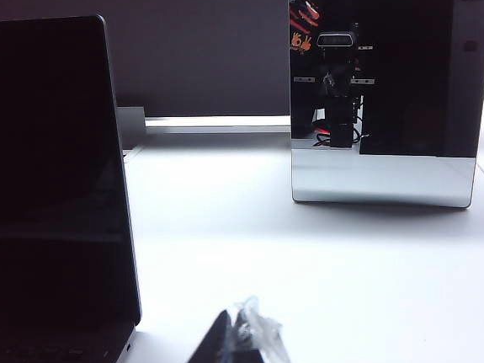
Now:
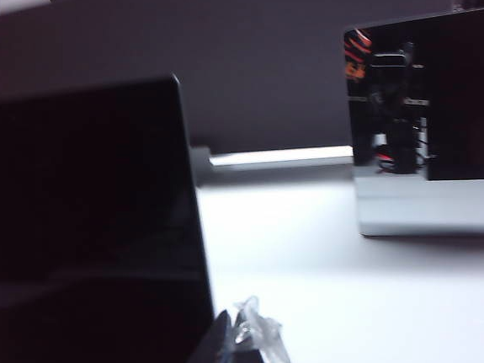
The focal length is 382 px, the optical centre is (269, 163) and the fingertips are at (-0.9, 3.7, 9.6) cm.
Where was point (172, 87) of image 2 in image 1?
[98, 27]
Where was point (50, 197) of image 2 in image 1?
out of view
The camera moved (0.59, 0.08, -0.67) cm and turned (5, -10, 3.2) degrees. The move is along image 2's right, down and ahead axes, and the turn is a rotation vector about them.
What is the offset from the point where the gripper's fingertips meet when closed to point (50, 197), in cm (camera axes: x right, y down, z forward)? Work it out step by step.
Match in image 1: out of view, so can't triangulate
Depth ≈ 25.5 cm
Right of the camera = (x - centre x) * depth / focal length = (50 - 269) * 25.5 / 382 = -14.6 cm
Down from the camera = (y - centre y) * depth / focal length = (197 - 163) * 25.5 / 382 = 2.3 cm
Offset = (right, down, depth) - fingertips = (-14.6, 2.3, 25.5) - (-0.9, 3.7, 9.6) = (-13.7, -1.4, 15.9) cm
Between the fingers? no
